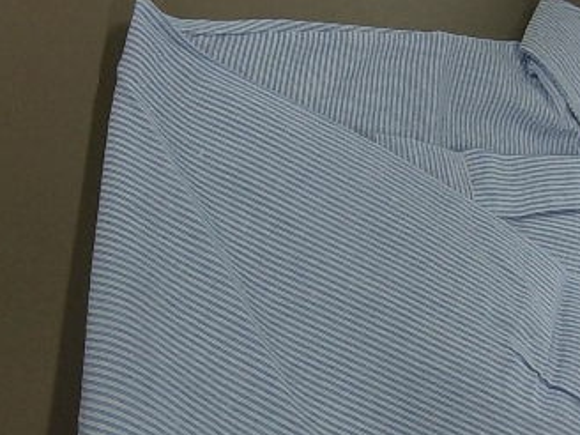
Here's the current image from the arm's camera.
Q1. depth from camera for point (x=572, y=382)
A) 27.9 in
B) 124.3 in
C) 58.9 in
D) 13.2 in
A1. D

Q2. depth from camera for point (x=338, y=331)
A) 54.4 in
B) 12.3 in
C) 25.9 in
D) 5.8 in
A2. B

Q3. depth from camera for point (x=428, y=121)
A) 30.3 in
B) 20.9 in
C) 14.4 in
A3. C

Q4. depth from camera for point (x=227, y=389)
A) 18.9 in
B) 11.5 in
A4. B

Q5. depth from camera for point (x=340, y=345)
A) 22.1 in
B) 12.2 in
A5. B

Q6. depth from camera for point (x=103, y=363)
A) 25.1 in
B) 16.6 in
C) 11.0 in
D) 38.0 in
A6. C

